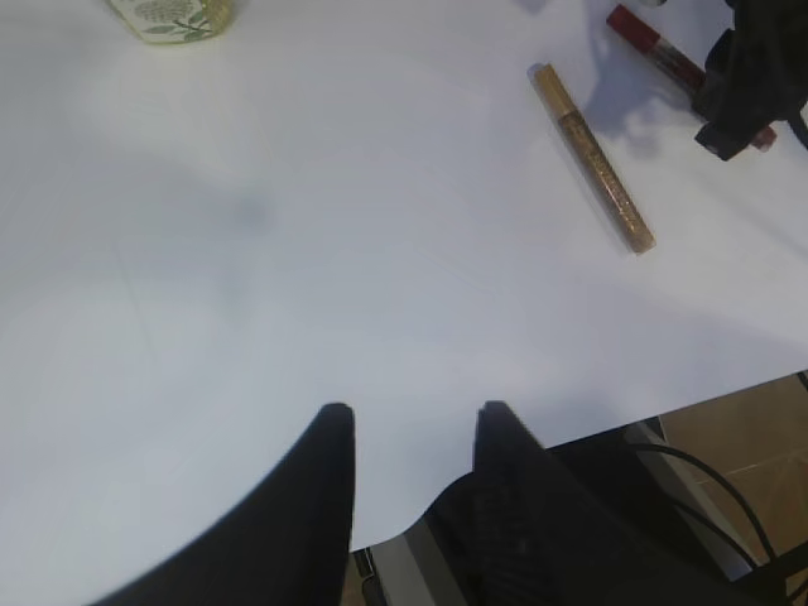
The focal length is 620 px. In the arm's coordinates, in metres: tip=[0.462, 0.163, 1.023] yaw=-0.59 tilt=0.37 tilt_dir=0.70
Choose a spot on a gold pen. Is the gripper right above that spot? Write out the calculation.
Gold pen: at (594, 157)
Spot straight below the gripper: (365, 330)
Gap right in the image: about 0.138 m
Gap up in the image: about 0.105 m
Image right, in the arm's axes = (cos(yaw), sin(yaw)) = (cos(-0.59), sin(-0.59)) = (0.831, -0.556)
Image up, in the arm's axes = (-sin(yaw), cos(yaw)) = (0.556, 0.831)
Move = gap right * image right + gap up * image up = 0.138 * (0.831, -0.556) + 0.105 * (0.556, 0.831) = (0.173, 0.011) m
Target = tip + move = (0.462, 0.163) + (0.173, 0.011) = (0.635, 0.174) m
Distance to move = sqrt(0.173^2 + 0.011^2) = 0.173 m
Lined up (within 0.02 m)? 0.173 >= 0.02, so no
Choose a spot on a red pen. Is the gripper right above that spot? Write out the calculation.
Red pen: at (649, 43)
Spot straight below the gripper: (365, 330)
Gap right in the image: about 0.172 m
Gap up in the image: about 0.176 m
Image right, in the arm's axes = (cos(yaw), sin(yaw)) = (cos(-0.59), sin(-0.59)) = (0.831, -0.556)
Image up, in the arm's axes = (-sin(yaw), cos(yaw)) = (0.556, 0.831)
Move = gap right * image right + gap up * image up = 0.172 * (0.831, -0.556) + 0.176 * (0.556, 0.831) = (0.241, 0.051) m
Target = tip + move = (0.462, 0.163) + (0.241, 0.051) = (0.703, 0.214) m
Distance to move = sqrt(0.241^2 + 0.051^2) = 0.246 m
Lined up (within 0.02 m)? 0.246 >= 0.02, so no
